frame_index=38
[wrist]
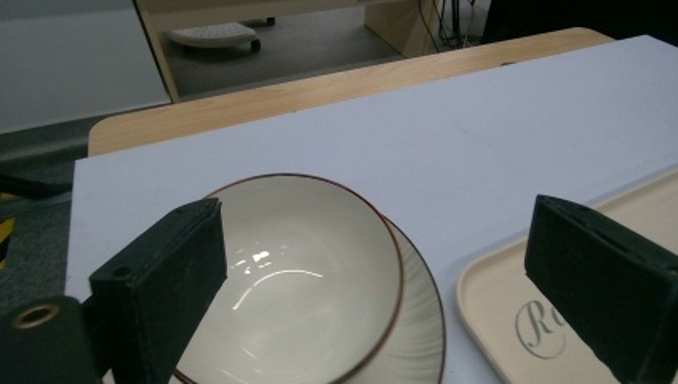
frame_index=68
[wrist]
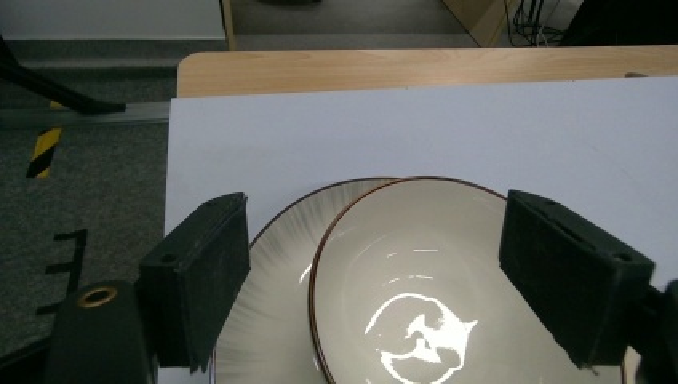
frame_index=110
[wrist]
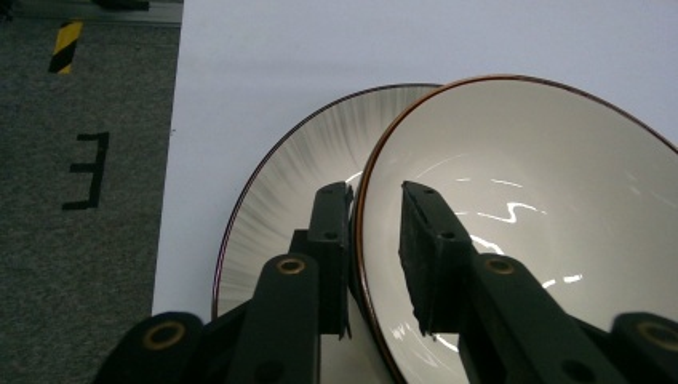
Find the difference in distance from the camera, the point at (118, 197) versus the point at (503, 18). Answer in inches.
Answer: 22.1in
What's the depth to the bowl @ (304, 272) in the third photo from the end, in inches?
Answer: 9.1in
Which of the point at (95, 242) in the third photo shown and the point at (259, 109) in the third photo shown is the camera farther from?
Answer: The point at (95, 242) in the third photo shown
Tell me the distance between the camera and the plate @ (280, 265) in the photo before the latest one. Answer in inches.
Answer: 7.4in
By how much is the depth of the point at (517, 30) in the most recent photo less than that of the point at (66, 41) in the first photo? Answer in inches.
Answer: 30.6in
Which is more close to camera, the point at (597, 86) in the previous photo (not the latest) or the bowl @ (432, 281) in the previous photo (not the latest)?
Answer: The bowl @ (432, 281) in the previous photo (not the latest)
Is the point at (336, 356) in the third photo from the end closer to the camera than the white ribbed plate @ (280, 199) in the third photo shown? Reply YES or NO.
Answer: NO
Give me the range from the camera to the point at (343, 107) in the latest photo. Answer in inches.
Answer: 6.0in
